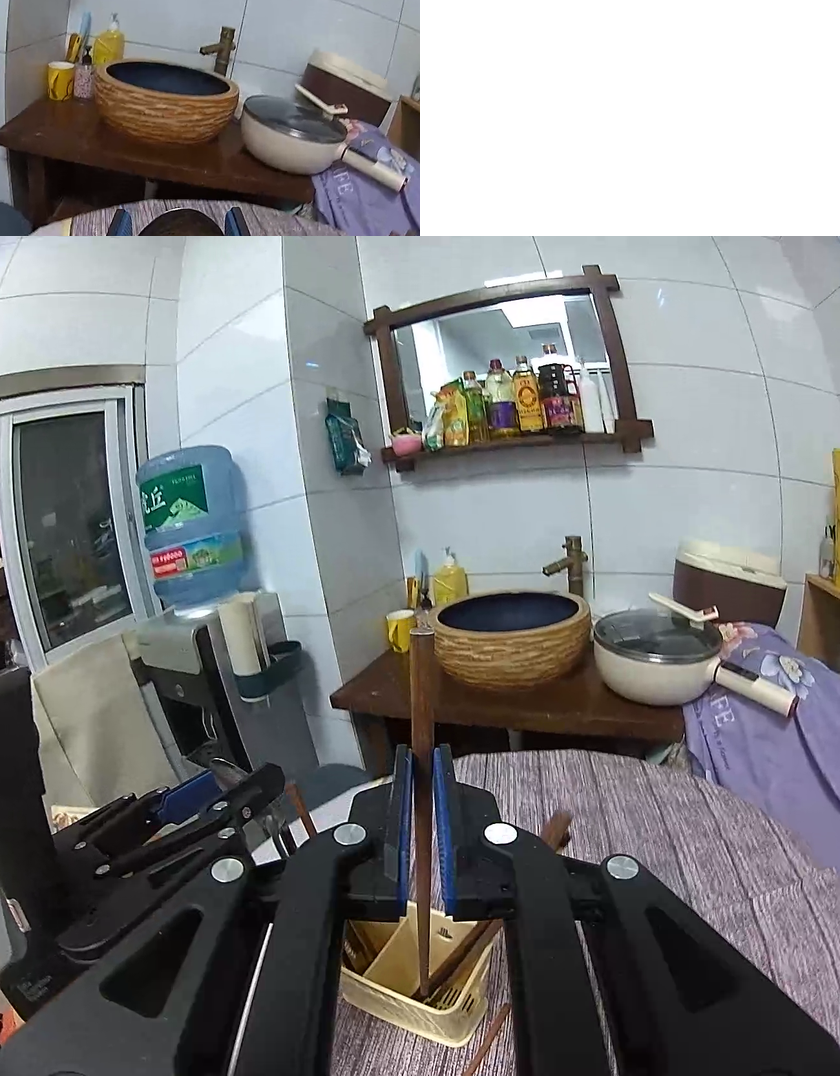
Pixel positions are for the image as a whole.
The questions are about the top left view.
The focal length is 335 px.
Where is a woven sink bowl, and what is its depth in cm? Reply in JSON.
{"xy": [167, 102], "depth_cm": 72.5}
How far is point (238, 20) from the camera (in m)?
1.065
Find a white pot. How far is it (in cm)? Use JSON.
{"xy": [295, 135], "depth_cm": 72.4}
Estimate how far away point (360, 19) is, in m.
1.031
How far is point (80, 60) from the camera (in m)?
1.067
